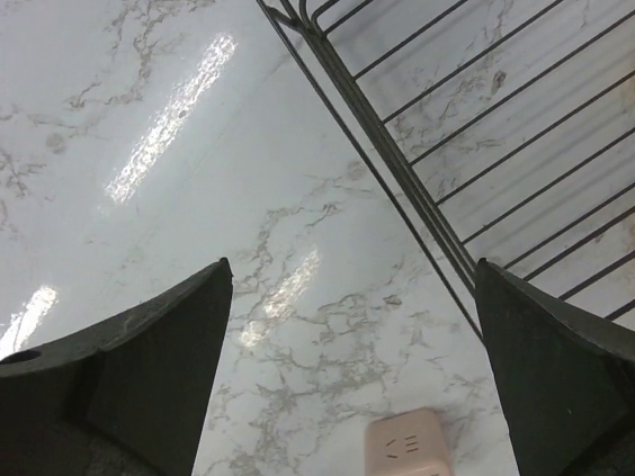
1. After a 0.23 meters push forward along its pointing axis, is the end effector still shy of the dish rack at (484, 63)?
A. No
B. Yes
A
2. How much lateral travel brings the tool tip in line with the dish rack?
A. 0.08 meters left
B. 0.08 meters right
B
